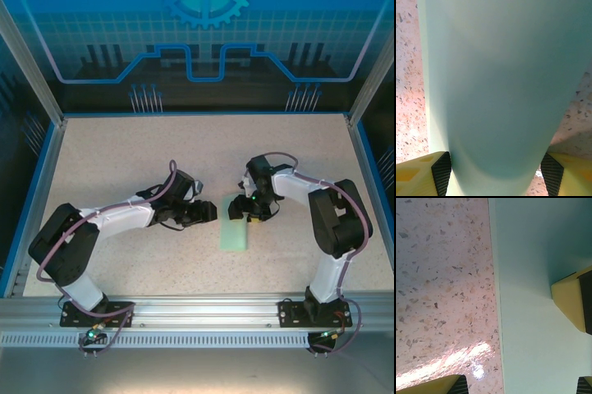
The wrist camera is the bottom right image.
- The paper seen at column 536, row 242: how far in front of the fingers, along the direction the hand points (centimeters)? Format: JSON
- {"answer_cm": 10.5}
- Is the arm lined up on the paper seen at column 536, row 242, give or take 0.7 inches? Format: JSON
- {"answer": false}
